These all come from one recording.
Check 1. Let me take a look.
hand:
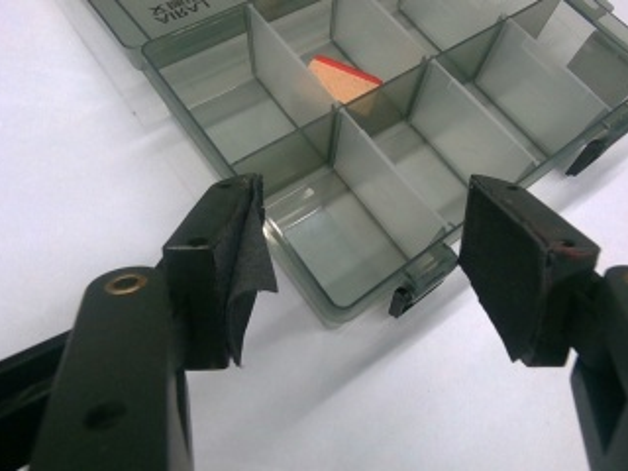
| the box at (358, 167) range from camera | 17.5 cm |
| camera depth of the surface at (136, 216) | 18.4 cm |
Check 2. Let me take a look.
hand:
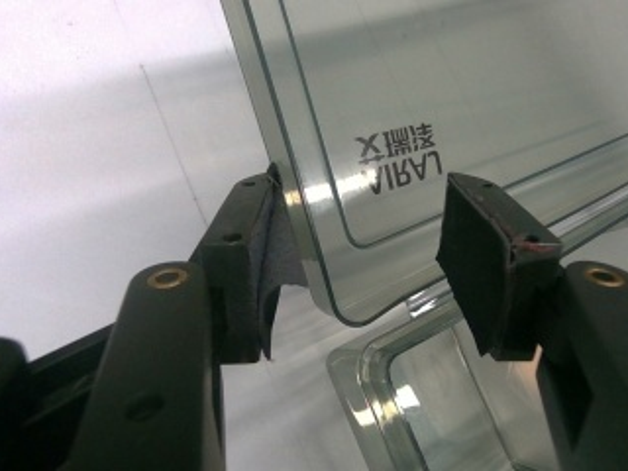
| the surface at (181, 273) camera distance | 7.9 cm |
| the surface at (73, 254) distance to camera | 12.9 cm |
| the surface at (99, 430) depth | 5.1 cm |
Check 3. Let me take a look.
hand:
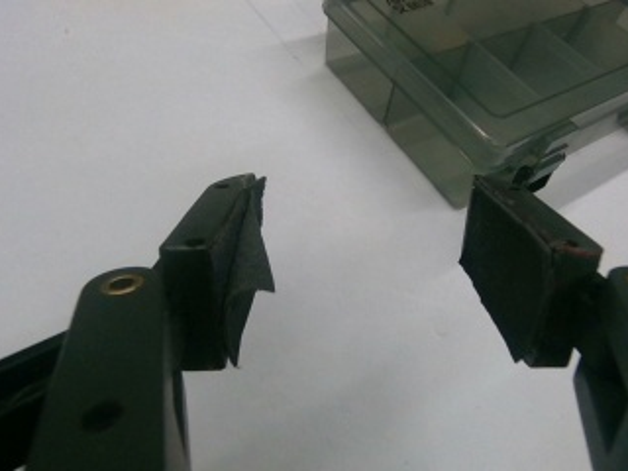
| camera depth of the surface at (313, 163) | 21.3 cm |
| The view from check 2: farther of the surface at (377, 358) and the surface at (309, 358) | The surface at (309, 358) |
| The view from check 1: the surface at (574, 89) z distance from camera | 17.7 cm |
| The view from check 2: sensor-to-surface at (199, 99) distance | 15.2 cm |
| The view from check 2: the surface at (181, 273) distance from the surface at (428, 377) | 10.1 cm |
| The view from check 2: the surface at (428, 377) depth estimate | 14.5 cm |
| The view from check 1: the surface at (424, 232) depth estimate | 15.7 cm |
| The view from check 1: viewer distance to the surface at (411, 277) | 14.4 cm |
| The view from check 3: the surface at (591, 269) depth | 7.4 cm |
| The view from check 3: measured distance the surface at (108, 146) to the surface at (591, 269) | 20.4 cm |
